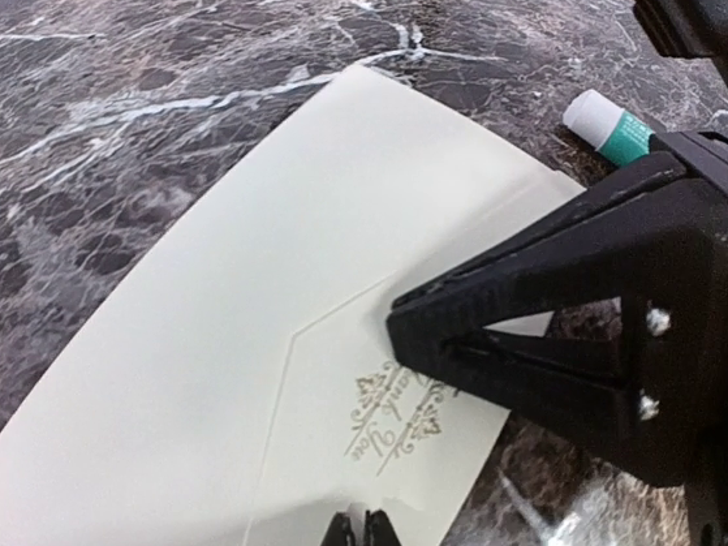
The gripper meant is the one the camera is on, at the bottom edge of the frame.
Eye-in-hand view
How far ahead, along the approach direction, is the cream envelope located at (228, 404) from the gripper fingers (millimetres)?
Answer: 23 mm ahead.
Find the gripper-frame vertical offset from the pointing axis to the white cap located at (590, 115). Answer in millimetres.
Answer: It's 90 mm up in the gripper's frame.
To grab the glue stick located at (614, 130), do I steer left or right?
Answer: It's right for the glue stick located at (614, 130).
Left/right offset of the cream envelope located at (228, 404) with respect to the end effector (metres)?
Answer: About 0.033 m left, I think.
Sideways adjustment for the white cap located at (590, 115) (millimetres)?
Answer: Around 96 mm right.
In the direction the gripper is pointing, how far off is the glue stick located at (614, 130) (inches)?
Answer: Looks like 4.1 in.
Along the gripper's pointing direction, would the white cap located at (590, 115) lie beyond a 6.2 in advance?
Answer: No
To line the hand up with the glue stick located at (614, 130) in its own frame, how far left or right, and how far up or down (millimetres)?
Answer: Go 104 mm right and 85 mm up.
